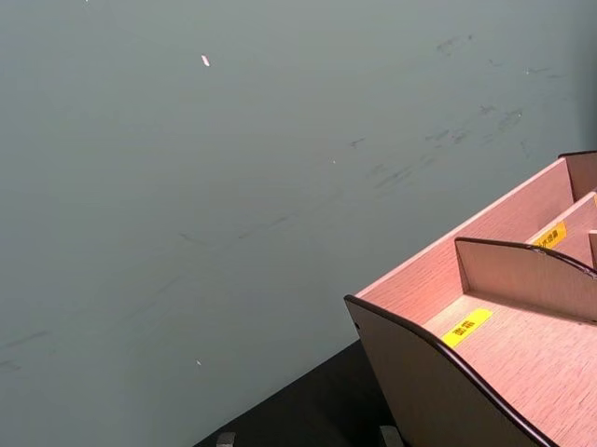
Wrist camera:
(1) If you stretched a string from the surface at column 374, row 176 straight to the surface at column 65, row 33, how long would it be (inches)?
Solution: 12.9 inches.
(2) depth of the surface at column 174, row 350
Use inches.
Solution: 15.3 inches.
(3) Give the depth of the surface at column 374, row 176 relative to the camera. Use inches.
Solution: 16.7 inches.
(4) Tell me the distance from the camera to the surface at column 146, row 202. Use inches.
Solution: 14.0 inches.
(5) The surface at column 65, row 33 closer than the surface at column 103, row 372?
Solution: Yes.
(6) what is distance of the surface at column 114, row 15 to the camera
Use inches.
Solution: 12.6 inches.
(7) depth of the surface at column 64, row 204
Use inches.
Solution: 13.1 inches.
